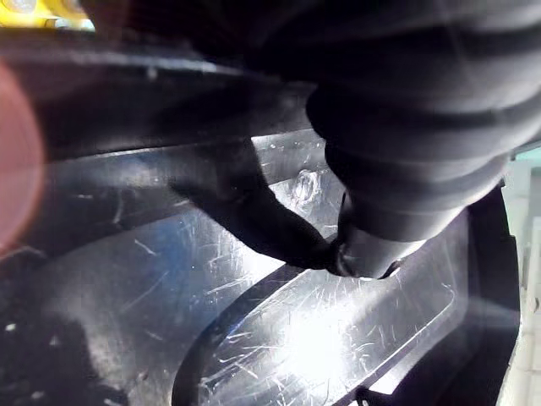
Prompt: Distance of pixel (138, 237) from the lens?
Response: 8.3cm.

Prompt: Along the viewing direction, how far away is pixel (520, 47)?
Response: 3.7cm.

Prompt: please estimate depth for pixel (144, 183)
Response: 8.3cm.

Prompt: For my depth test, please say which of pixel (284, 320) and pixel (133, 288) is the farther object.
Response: Pixel (284, 320).

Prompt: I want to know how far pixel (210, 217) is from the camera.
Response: 9.3cm.

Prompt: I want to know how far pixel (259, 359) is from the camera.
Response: 10.4cm.

